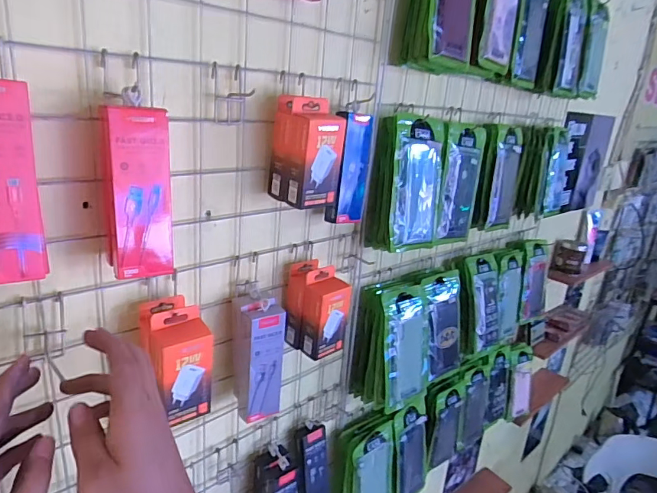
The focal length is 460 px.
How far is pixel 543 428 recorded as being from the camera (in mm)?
2044

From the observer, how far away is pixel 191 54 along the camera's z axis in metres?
0.476

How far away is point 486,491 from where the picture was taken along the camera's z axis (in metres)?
1.479

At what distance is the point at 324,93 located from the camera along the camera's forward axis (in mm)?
615

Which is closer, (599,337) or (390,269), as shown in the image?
(390,269)

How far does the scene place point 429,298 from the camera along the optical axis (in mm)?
873

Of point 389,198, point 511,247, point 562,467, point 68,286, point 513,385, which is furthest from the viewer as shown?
point 562,467

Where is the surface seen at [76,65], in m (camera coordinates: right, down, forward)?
(-0.229, -0.164, 0.406)

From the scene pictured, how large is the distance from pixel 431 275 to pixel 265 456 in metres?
0.445

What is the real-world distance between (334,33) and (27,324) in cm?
49.1

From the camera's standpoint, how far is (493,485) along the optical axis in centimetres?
150.2

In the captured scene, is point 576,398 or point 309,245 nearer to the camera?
point 309,245

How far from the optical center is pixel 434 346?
877 millimetres

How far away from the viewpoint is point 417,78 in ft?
2.428

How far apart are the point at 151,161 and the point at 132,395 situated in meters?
0.205

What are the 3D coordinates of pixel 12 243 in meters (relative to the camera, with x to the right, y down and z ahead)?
(-0.243, -0.002, 0.343)

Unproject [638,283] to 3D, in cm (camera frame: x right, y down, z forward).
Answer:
(149.6, 17.8, 225.4)

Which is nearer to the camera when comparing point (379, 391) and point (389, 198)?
point (389, 198)

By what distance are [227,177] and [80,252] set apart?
18.4cm

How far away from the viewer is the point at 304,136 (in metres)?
0.515

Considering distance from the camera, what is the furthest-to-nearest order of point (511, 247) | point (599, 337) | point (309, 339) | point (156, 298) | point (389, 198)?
point (599, 337)
point (511, 247)
point (389, 198)
point (309, 339)
point (156, 298)

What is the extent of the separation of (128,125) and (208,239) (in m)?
0.193

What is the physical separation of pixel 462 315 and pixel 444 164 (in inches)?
13.02
